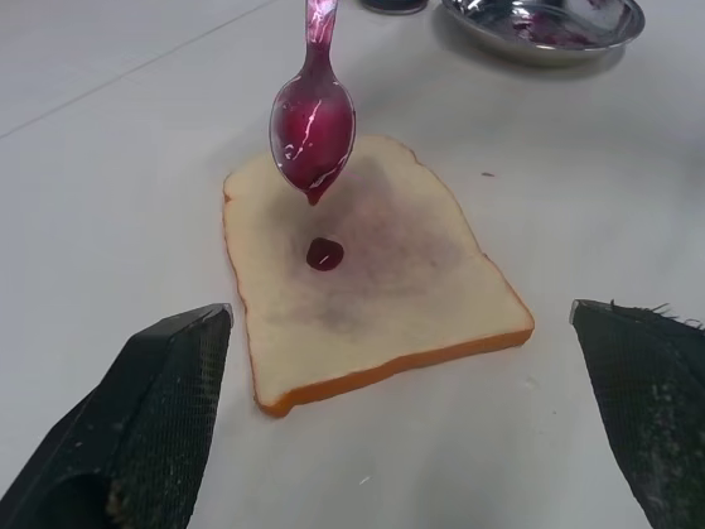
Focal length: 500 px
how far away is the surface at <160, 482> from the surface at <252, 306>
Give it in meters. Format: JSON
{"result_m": 0.130}
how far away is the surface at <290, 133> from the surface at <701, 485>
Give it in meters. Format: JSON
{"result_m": 0.143}
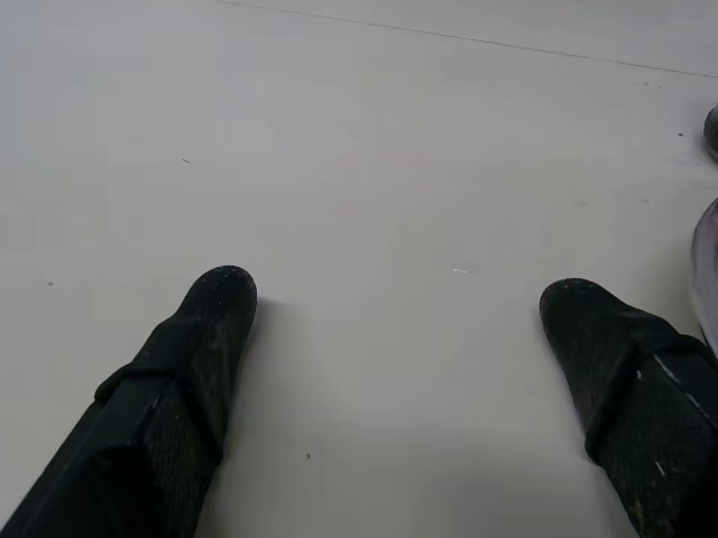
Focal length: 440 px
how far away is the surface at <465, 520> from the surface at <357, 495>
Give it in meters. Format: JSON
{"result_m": 0.020}
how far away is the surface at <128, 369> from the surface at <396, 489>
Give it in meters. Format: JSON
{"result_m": 0.053}
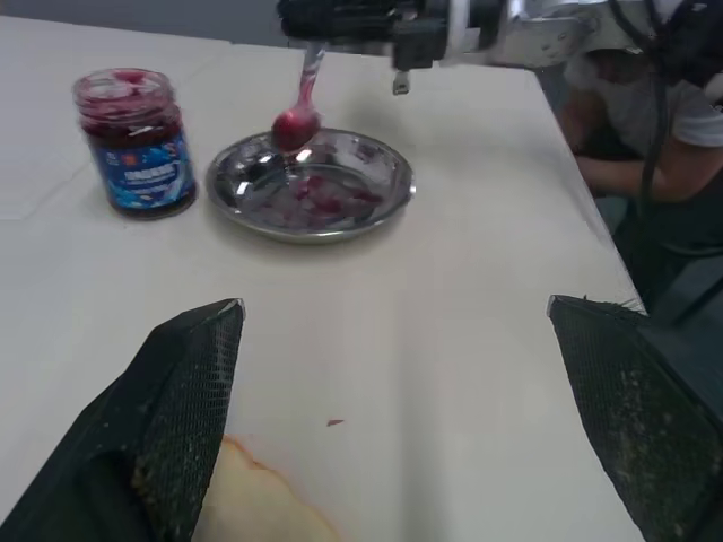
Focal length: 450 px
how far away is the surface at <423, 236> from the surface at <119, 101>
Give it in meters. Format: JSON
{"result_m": 0.199}
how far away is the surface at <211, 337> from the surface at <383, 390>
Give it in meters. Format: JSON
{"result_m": 0.140}
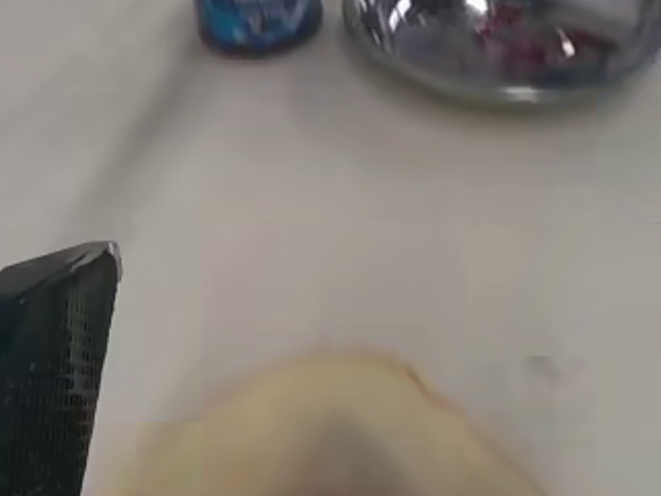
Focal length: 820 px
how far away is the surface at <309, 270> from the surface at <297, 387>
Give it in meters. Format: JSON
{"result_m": 0.055}
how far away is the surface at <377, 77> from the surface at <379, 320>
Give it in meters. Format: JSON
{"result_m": 0.132}
